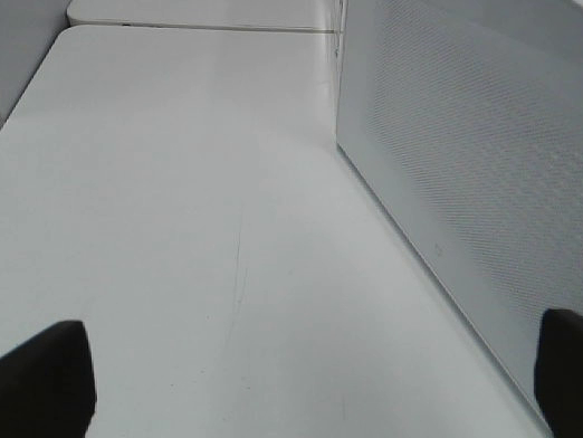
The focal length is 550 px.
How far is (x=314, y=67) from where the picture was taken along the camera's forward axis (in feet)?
2.07

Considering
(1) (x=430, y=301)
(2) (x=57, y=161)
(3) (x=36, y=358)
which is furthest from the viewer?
(2) (x=57, y=161)

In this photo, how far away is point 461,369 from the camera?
0.39 meters

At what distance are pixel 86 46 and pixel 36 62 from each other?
0.195 feet

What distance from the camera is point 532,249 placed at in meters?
0.32

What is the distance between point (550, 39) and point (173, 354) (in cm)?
31.0

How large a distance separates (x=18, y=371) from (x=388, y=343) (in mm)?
336

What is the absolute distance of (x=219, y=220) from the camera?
1.579ft

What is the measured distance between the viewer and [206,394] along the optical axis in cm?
38.1

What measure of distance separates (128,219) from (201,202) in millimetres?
63

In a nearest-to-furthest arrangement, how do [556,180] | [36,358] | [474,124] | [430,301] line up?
[36,358], [556,180], [474,124], [430,301]

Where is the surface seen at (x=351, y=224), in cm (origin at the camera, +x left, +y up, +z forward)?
(-5.2, -0.4, 47.9)

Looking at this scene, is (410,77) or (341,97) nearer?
(410,77)

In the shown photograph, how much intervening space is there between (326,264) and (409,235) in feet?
0.24

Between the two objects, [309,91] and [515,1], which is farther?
[309,91]

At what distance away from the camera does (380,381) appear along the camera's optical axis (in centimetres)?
38.6

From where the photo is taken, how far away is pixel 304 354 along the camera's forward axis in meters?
0.40

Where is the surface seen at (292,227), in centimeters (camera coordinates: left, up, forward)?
(-0.1, -0.7, 47.6)

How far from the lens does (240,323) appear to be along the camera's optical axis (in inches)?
16.40

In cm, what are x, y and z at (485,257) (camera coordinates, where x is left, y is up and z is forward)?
(-13.0, -2.6, 36.7)

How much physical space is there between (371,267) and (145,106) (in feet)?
0.99

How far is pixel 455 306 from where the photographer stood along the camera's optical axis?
42.5 cm

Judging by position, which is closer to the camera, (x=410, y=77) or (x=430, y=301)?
(x=410, y=77)
